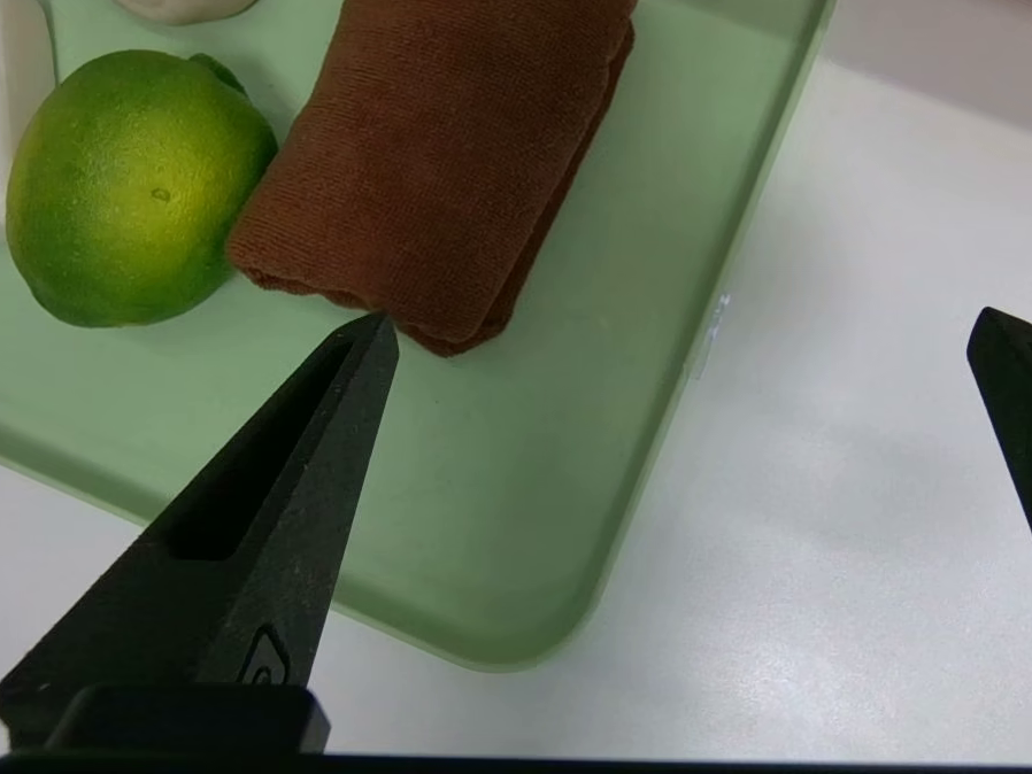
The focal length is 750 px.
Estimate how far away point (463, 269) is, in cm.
20.3
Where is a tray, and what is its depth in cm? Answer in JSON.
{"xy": [521, 431], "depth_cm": 24.6}
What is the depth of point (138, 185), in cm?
19.5
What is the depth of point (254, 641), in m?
0.071
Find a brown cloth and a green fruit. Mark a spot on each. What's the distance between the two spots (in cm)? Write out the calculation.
Brown cloth: pixel (403, 207), depth ≈ 19.5 cm
Green fruit: pixel (147, 146), depth ≈ 19.5 cm
Offset across the image ≈ 7.0 cm
Depth offset = 19.5 − 19.5 = 0.0 cm
Distance = √(offset across the image² + depth offset²) = √(7.0² + 0.0²) = 7.0 cm
